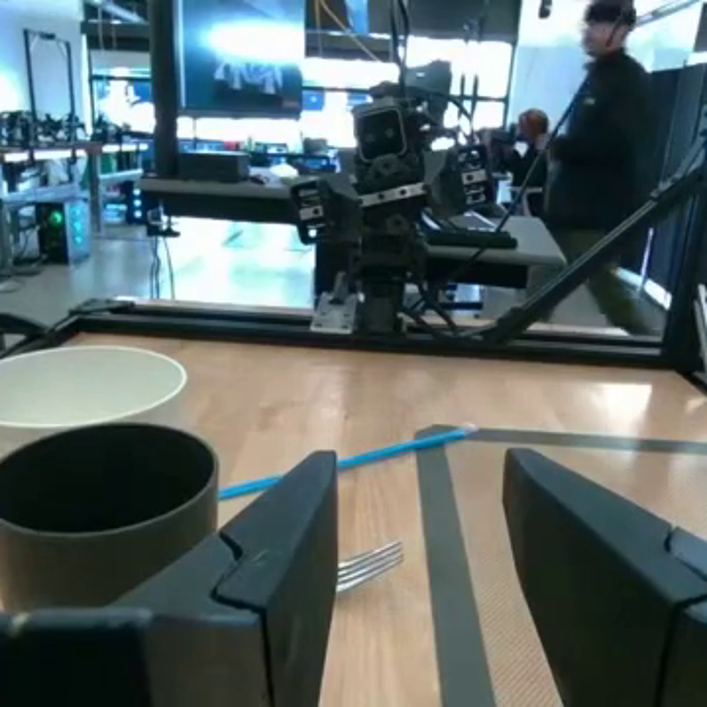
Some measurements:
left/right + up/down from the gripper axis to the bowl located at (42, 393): Move the gripper 23.7 cm to the left and 12.1 cm down.
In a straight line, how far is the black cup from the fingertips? 18.3 cm away.
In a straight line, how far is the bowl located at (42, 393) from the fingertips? 41.4 cm away.
